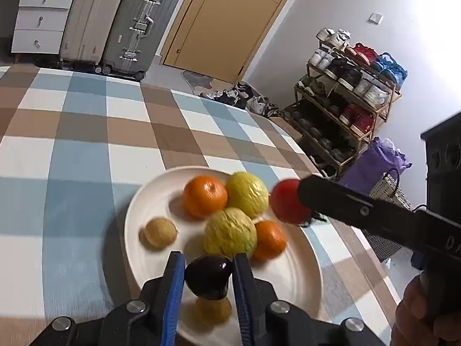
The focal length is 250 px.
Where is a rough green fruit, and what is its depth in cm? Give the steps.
Location: (231, 232)
Edge pixels: (204, 233), (256, 233)
Size in the image = 256 - 204 = 52 px
Actual size: about 4.3 cm
Depth = focal length * actual size / size in the image = 250 * 4.3 / 52 = 20.7 cm
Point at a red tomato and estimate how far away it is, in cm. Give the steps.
Location: (285, 203)
Edge pixels: (280, 181), (297, 224)
Size in the image = sqrt((297 - 280)^2 + (224 - 181)^2) = 46 px
Actual size: about 2.8 cm
Depth = focal length * actual size / size in the image = 250 * 2.8 / 46 = 15.2 cm
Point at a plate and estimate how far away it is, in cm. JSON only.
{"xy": [294, 274], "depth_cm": 24.7}
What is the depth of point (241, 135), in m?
0.452
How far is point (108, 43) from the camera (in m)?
1.292
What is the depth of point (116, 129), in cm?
29.9
